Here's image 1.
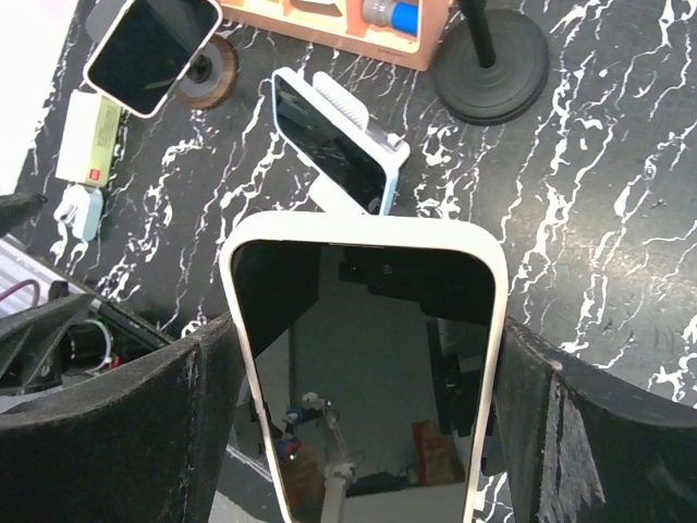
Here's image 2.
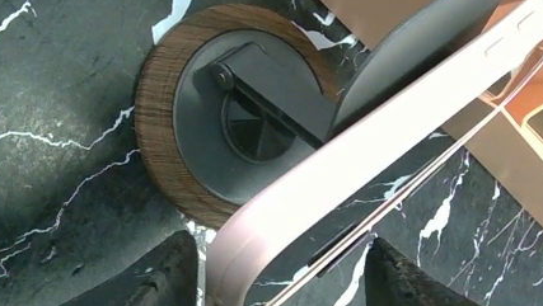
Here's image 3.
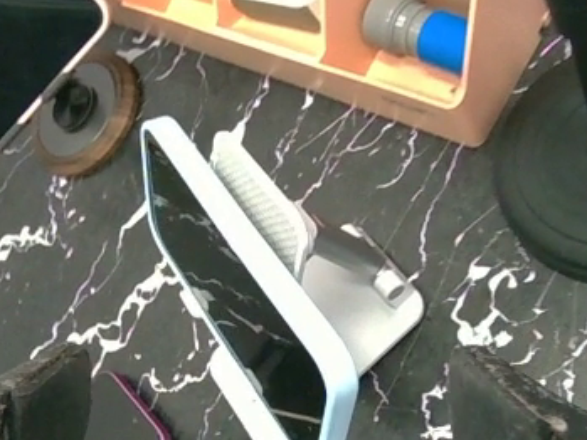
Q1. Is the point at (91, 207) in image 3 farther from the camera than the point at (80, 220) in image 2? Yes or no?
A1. yes

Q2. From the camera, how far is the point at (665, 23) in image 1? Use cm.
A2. ~39.7 cm

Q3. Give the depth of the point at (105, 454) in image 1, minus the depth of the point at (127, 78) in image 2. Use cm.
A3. -13.3 cm

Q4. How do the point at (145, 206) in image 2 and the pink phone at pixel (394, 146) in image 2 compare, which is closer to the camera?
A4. the pink phone at pixel (394, 146) in image 2

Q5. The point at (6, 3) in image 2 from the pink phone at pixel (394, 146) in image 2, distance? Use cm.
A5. ~14.1 cm

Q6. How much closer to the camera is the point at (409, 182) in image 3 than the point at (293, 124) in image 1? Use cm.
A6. 7.1 cm

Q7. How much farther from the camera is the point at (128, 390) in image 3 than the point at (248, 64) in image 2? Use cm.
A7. 20.2 cm

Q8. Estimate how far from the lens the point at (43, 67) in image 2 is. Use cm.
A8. ~19.2 cm

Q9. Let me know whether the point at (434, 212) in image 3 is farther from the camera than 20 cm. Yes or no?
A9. yes

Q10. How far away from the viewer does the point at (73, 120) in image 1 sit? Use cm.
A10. ~63.5 cm

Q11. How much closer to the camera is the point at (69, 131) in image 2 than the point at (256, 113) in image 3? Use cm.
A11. 24.3 cm

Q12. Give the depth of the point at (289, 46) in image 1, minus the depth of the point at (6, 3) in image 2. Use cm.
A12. 36.7 cm

